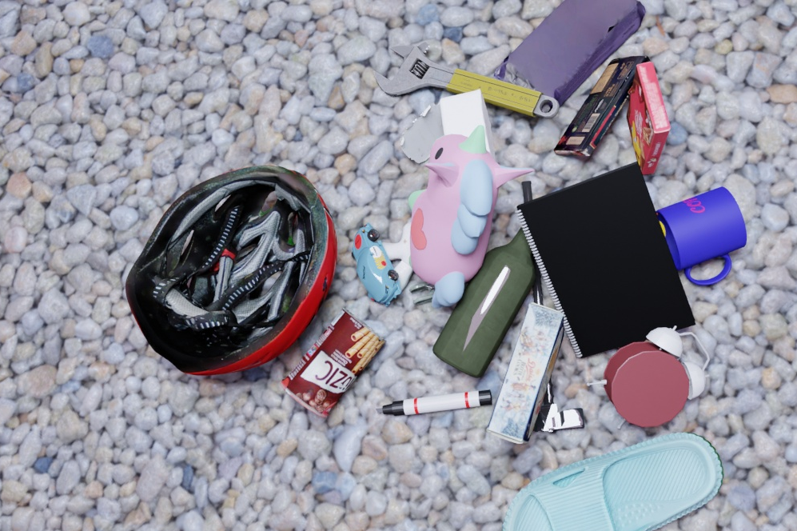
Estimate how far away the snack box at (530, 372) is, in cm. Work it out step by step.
Edge pixels: (549, 307), (507, 440)
True size across the line of sight: about 15.8 cm
Size in the image = sqrt((549 - 507)^2 + (440 - 307)^2) = 139 px
Focal length: about 730 px
Depth = focal length * true size / size in the image = 730 * 15.8 / 139 = 83.0 cm
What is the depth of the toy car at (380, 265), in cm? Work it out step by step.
Edge pixels: (357, 229), (392, 301)
True size across the line of sight: about 10.2 cm
Size in the image = sqrt((392 - 357)^2 + (301 - 229)^2) = 80 px
Depth = focal length * true size / size in the image = 730 * 10.2 / 80 = 93.1 cm
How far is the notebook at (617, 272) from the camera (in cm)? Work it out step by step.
Edge pixels: (575, 184), (633, 341)
True size across the line of sight: about 19.7 cm
Size in the image = sqrt((633 - 575)^2 + (341 - 184)^2) = 167 px
Depth = focal length * true size / size in the image = 730 * 19.7 / 167 = 86.1 cm
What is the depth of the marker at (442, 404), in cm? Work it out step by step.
Edge pixels: (378, 411), (492, 396)
True size across the line of sight: about 14.3 cm
Size in the image = sqrt((492 - 378)^2 + (411 - 396)^2) = 115 px
Depth = focal length * true size / size in the image = 730 * 14.3 / 115 = 90.8 cm
